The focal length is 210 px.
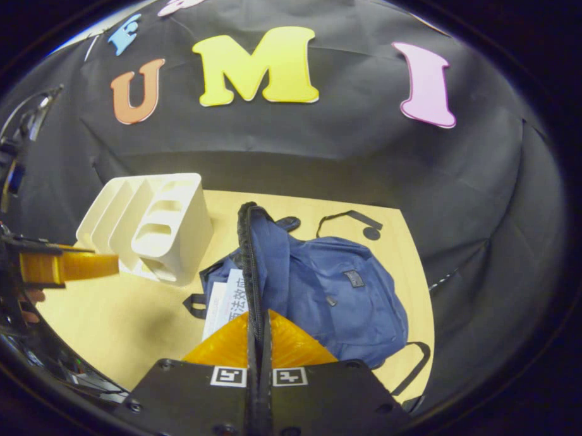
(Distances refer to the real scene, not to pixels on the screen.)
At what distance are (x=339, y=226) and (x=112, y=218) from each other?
651 millimetres

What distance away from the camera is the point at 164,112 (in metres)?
0.52

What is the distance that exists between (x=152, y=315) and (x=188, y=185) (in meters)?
0.36

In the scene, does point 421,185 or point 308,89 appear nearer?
point 308,89

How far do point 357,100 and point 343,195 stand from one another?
1.172 feet

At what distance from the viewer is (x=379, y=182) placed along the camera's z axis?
596 mm

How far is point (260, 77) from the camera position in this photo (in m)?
0.44

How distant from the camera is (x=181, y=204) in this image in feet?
1.31

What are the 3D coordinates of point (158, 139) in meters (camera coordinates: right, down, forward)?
(-0.476, -0.347, 0.586)

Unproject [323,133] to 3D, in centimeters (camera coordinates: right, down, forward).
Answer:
(9.9, -26.9, 52.2)

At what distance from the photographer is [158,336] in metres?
0.28

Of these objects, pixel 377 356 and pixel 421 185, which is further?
pixel 421 185

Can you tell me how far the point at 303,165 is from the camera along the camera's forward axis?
604mm

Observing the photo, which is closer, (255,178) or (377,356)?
(377,356)

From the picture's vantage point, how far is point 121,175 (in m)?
0.71

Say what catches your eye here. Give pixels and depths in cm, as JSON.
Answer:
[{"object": "schoolbag", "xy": [337, 291], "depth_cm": 37.8}, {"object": "books", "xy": [226, 297], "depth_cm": 32.4}, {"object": "bookshelf", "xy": [153, 224], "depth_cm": 35.8}, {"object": "table", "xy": [134, 316], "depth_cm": 30.6}]

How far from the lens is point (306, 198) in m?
0.71

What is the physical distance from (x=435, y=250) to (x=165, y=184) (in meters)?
0.96
